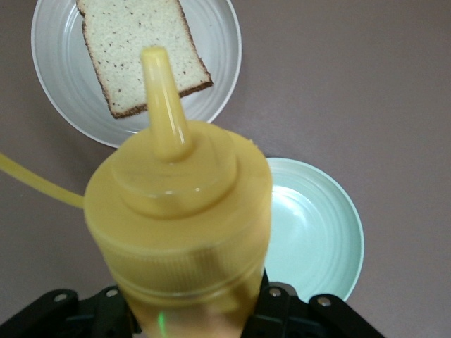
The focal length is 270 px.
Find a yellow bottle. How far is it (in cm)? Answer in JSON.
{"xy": [177, 203], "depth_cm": 6.9}
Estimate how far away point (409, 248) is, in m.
0.33
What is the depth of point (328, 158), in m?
0.31
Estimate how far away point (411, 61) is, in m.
0.31
